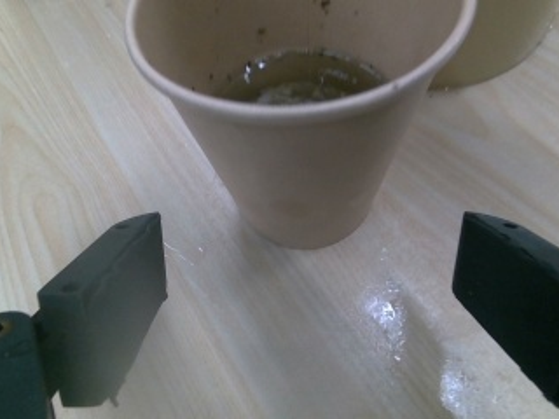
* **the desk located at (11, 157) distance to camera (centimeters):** 18
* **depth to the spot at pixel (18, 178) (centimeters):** 17
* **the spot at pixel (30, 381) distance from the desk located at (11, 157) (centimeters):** 17
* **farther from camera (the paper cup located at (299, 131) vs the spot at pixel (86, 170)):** spot at pixel (86, 170)
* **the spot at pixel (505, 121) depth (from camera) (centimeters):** 16
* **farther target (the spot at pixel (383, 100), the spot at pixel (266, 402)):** spot at pixel (266, 402)
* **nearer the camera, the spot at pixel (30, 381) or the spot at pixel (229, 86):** spot at pixel (30, 381)
